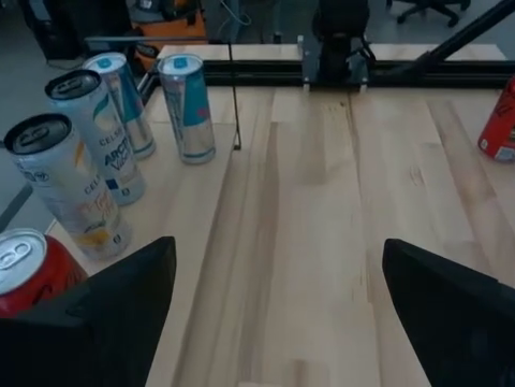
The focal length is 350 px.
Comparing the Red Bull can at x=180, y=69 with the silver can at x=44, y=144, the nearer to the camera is the silver can.
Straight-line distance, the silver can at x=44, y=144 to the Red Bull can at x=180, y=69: 6.9 inches.
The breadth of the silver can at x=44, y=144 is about 2.1 inches.
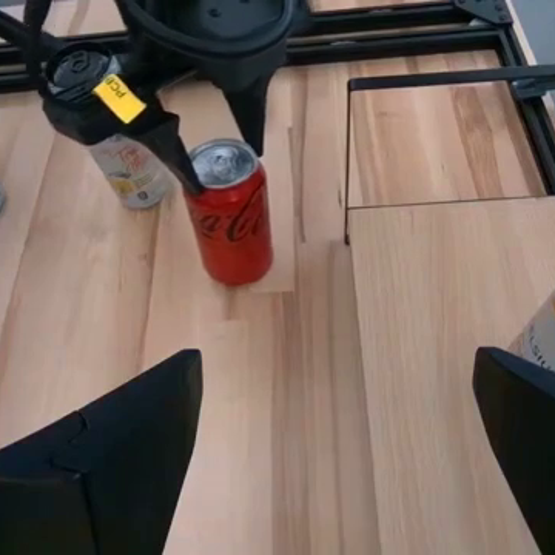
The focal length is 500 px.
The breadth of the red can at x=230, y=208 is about 2.4 inches.
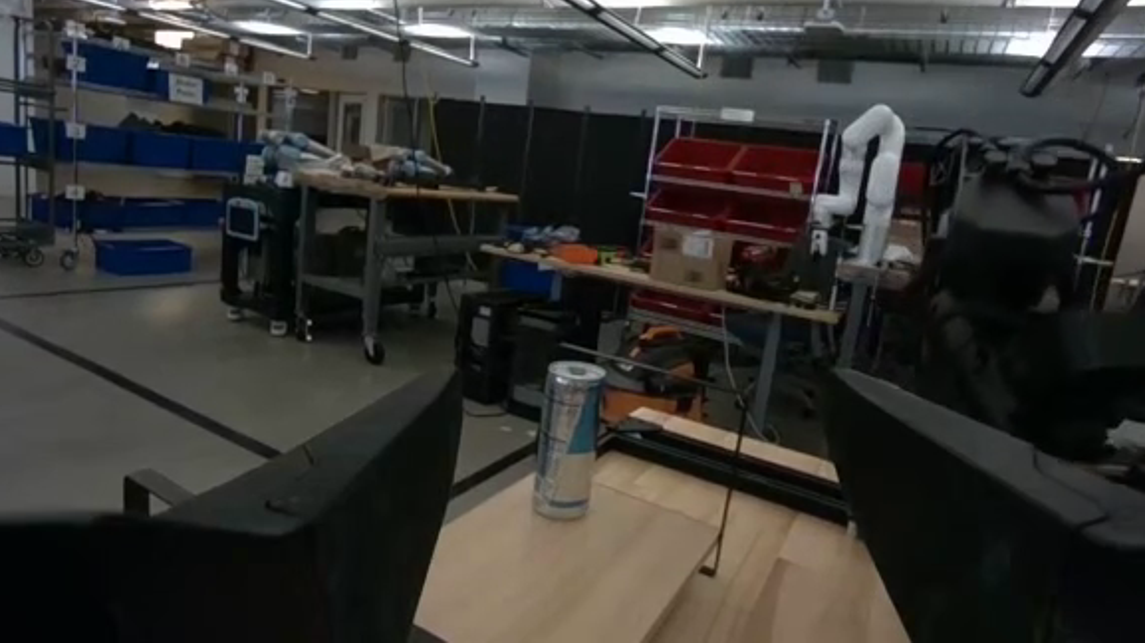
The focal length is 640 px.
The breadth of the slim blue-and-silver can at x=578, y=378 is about 2.0 inches.
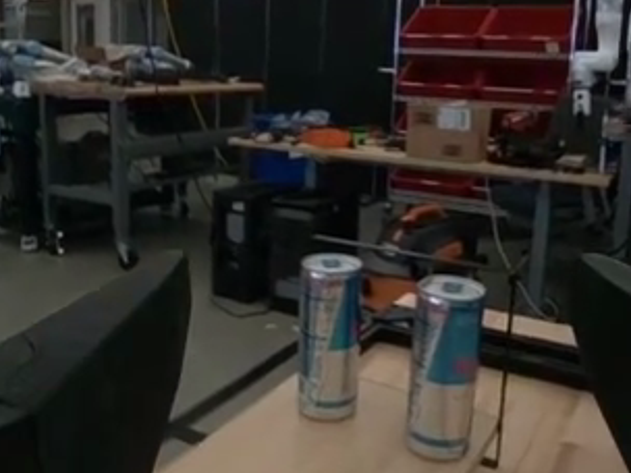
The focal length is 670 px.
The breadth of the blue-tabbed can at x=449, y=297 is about 2.0 inches.
